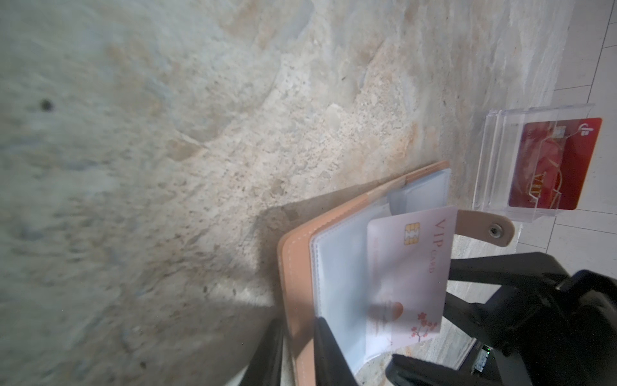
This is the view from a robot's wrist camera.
If x increases rightward in the image, is the image x of the pale card @ <410, 273> minus the image x of the red card @ <554, 163> positive or negative?
=> Negative.
In the picture, if the red card @ <554, 163> slid a little to the left, would the sideways gap between the red card @ <554, 163> and the pale card @ <410, 273> widen?
=> No.
If you scatter-plot the objects' pixel coordinates on matplotlib's default y-up axes without inverting them, which of the red card @ <554, 163> or the pale card @ <410, 273> is plotted lower?
=> The red card.
